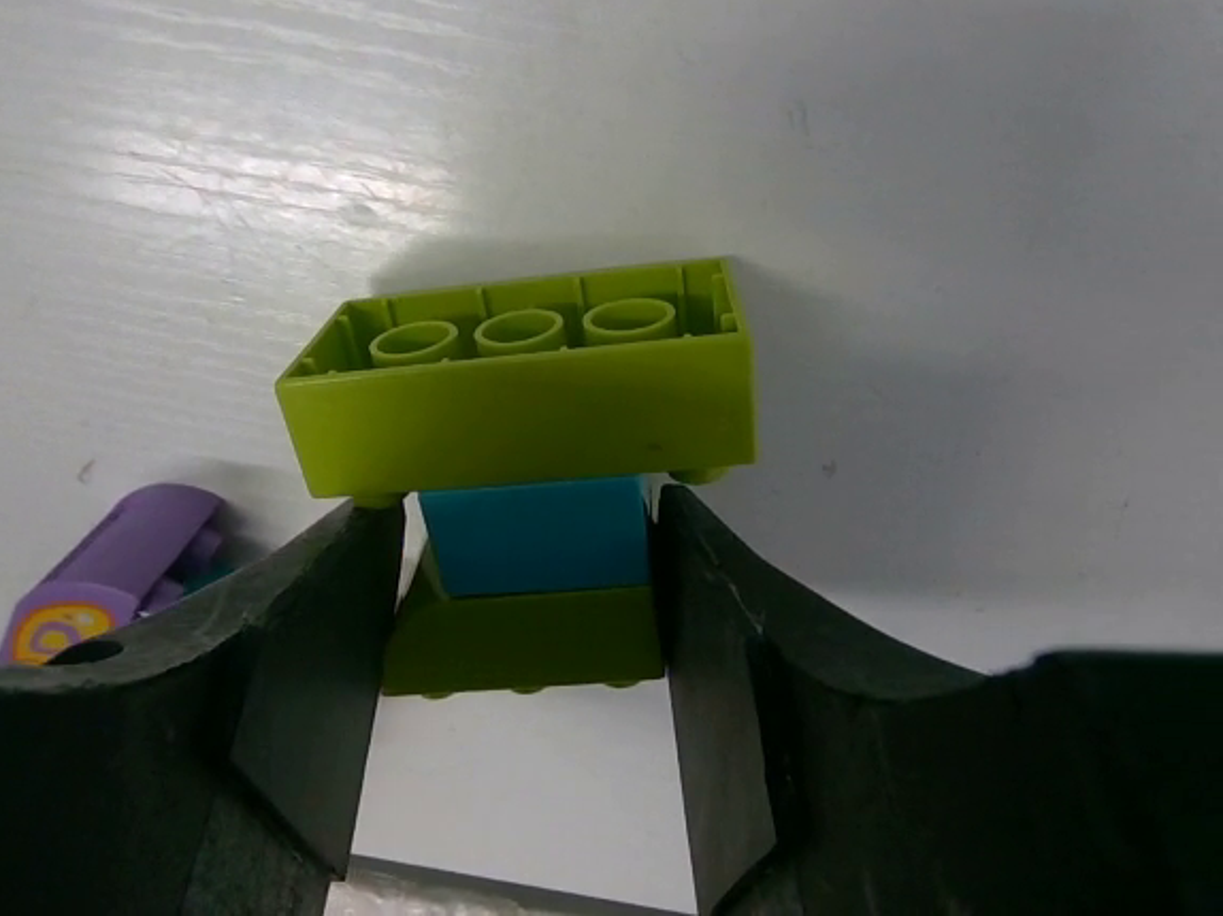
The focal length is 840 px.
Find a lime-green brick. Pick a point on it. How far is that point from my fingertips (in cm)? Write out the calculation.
Where the fingertips would meet: pixel (528, 504), depth ≈ 14.9 cm
Lime-green brick: pixel (425, 405), depth ≈ 11.5 cm
Ahead = object depth - fingertip depth = 11.5 - 14.9 = -3.4 cm
Right of the fingertips ≈ -1.3 cm
Down from the fingertips ≈ -1.8 cm
Total distance = √(ahead² + right² + down²) = √((-3.4)² + (-1.3)² + (-1.8)²) = 4.1 cm
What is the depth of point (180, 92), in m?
0.133
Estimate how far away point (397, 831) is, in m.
0.211
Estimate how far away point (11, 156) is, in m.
0.141
